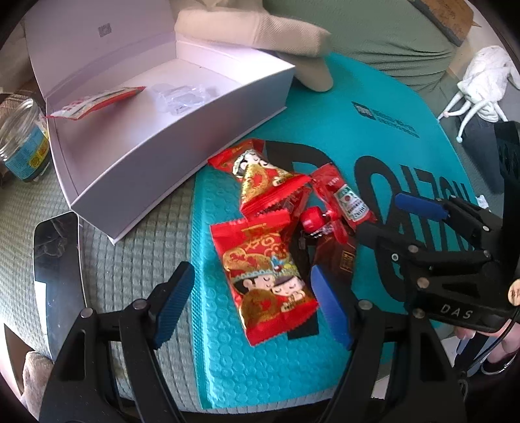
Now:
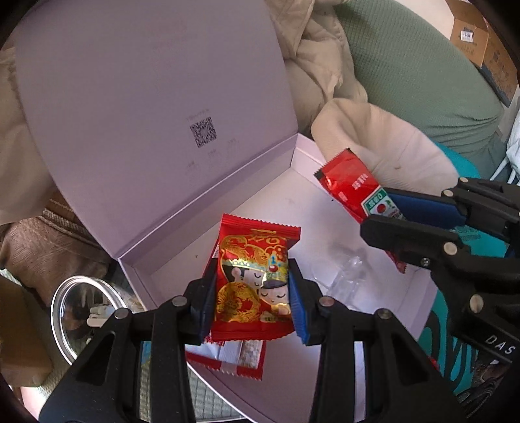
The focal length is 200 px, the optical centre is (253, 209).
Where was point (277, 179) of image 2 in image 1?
[162, 63]
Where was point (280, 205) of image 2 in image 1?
[157, 73]
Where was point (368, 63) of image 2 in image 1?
out of view
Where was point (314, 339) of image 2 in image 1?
on the gripper
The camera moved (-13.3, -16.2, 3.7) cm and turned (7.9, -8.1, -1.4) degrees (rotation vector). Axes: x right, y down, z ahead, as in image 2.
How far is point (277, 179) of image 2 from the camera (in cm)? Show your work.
Same point in image 1: (162, 63)
Lens distortion: too large to triangulate
Depth by eye ~ 24.1 cm
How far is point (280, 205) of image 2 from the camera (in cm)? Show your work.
Same point in image 1: (157, 73)
Lens distortion: too large to triangulate
Depth by eye ~ 22.1 cm
